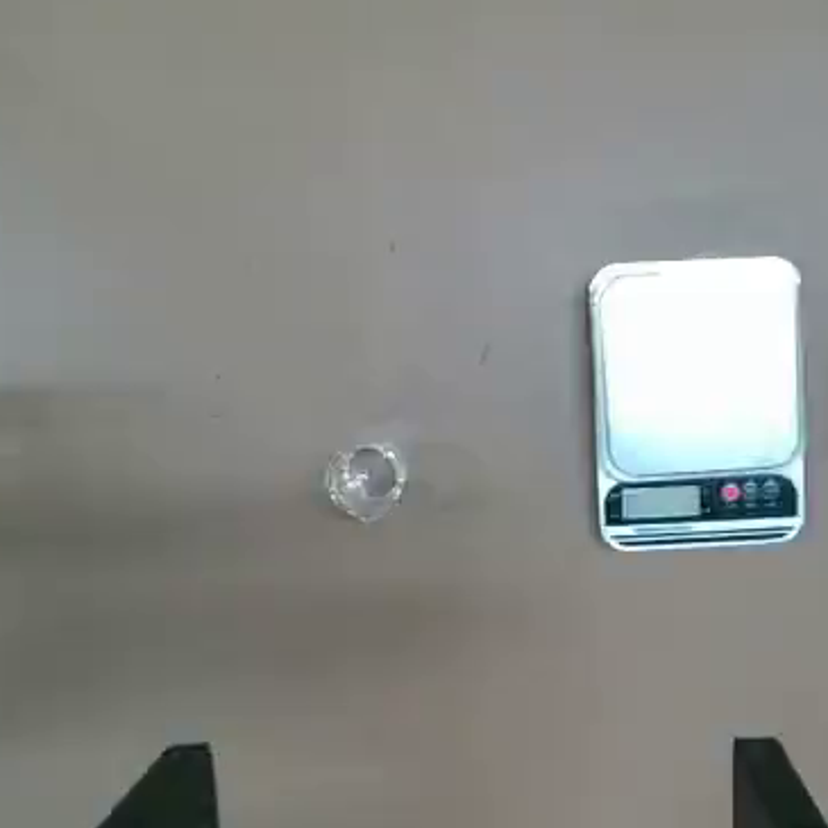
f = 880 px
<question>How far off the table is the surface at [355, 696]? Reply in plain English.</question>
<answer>Measured up from the table, the surface at [355, 696] is at 0.0 inches.</answer>
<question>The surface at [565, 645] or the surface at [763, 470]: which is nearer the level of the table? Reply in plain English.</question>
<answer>The one that's lower is the surface at [565, 645].</answer>
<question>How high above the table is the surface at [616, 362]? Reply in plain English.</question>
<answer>Measured up from the table, the surface at [616, 362] is at 1.1 inches.</answer>
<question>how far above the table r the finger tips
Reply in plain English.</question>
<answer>The fingertips are 19.1 inches off the table.</answer>
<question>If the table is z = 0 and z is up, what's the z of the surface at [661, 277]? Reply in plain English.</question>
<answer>Measured up from the table, the surface at [661, 277] is at 1.1 inches.</answer>
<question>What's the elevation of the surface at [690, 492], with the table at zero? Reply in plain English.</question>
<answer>Relative to the table, the height of the surface at [690, 492] is 0.8 inches.</answer>
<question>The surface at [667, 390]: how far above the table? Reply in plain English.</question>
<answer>Measured up from the table, the surface at [667, 390] is at 1.1 inches.</answer>
